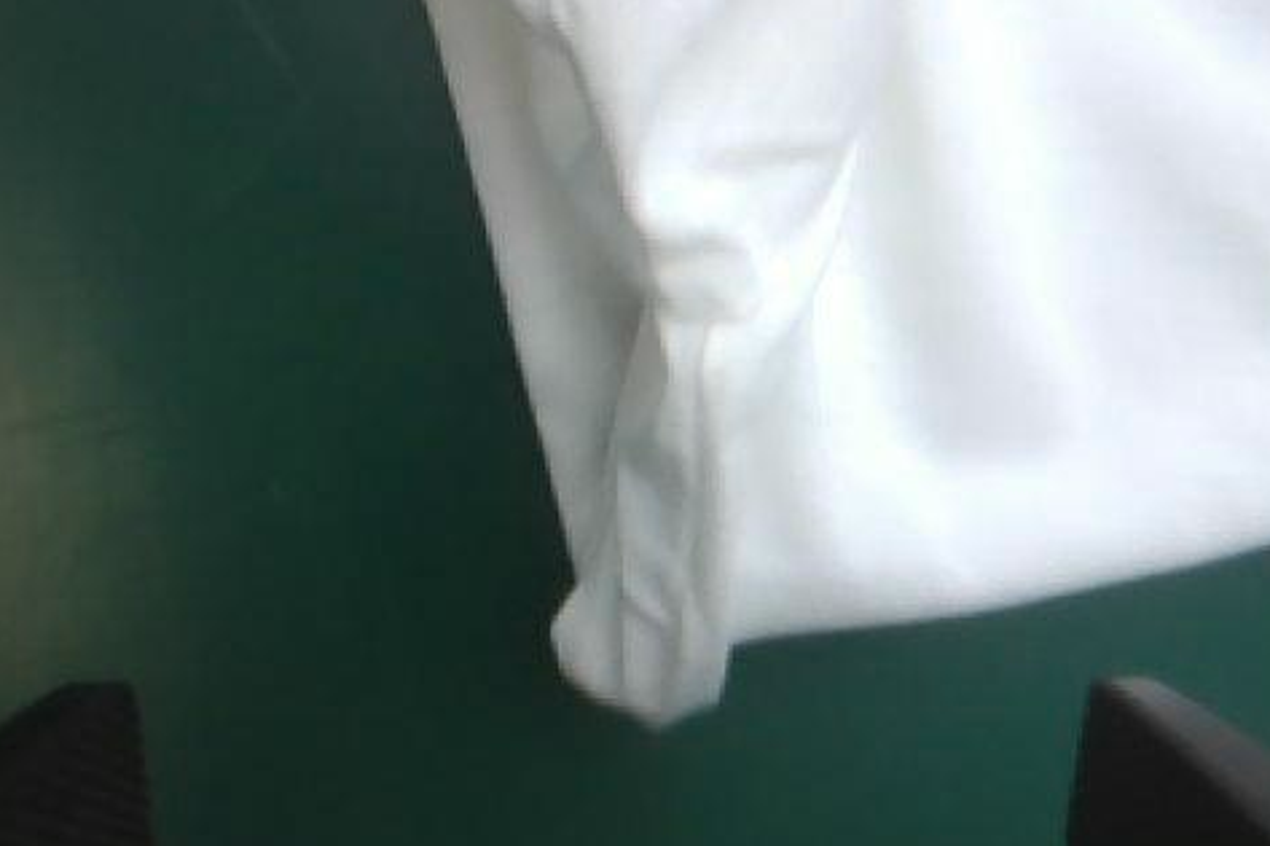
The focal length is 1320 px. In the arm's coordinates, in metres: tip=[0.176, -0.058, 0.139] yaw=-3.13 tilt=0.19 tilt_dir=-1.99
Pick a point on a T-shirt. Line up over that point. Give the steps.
T-shirt: pixel (645, 656)
Going straight down, the gripper lands at: (582, 589)
Error right in the image ≈ 0.008 m
Error up in the image ≈ -0.008 m
Image right, in the arm's axes = (cos(yaw), sin(yaw)) = (cos(-3.13), sin(-3.13)) = (-1.000, -0.012)
Image up, in the arm's axes = (-sin(yaw), cos(yaw)) = (0.012, -1.000)
Move = error right · image right + error up · image up = 0.008 · (-1.000, -0.012) + (-0.008) · (0.012, -1.000) = (-0.008, 0.008) m
Target = tip + move = (0.176, -0.058) + (-0.008, 0.008) = (0.168, -0.050) m
Distance to move = √((-0.008)² + 0.008²) = 0.011 m
Lined up already (within 0.02 m)? 0.011 < 0.02, so yes
